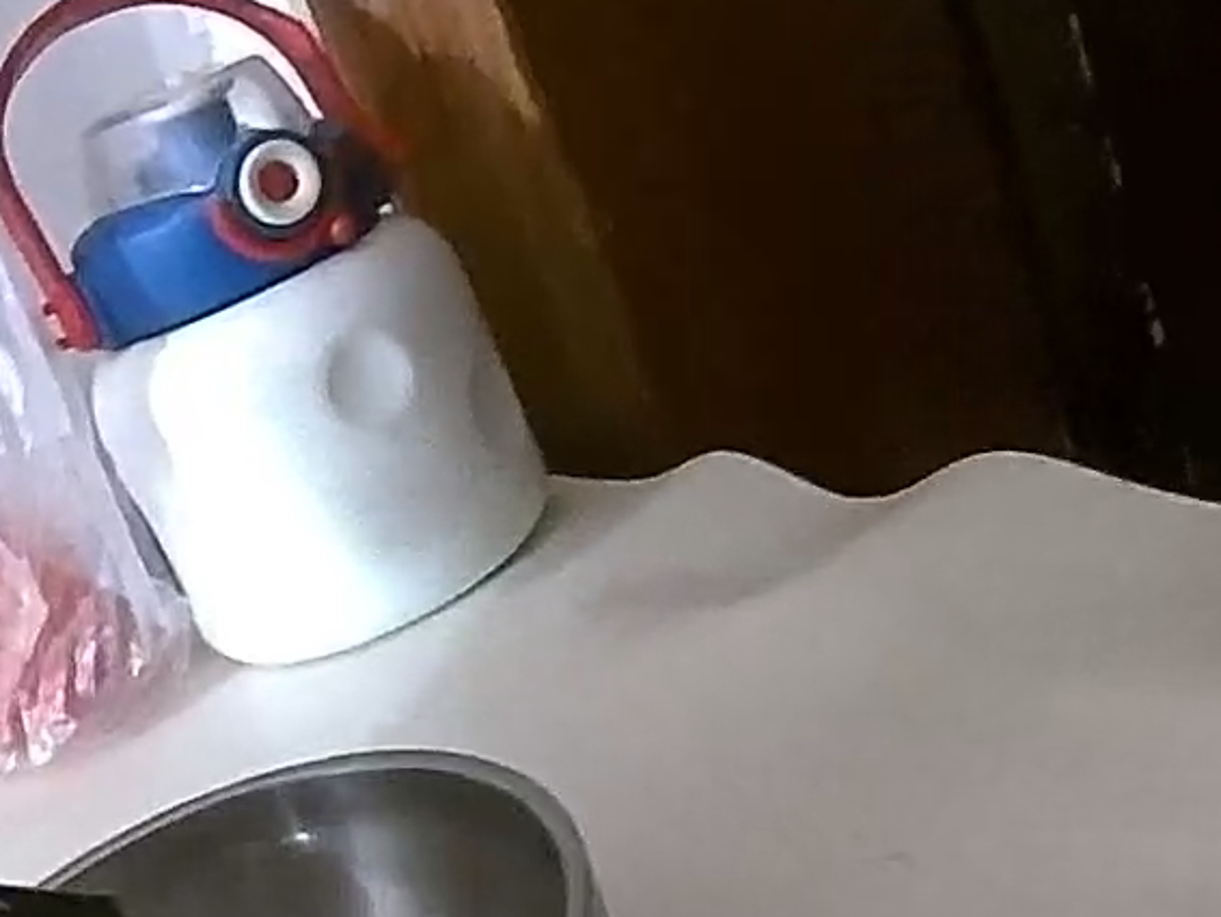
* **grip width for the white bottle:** 107mm
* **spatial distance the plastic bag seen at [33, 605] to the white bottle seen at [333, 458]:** 95mm
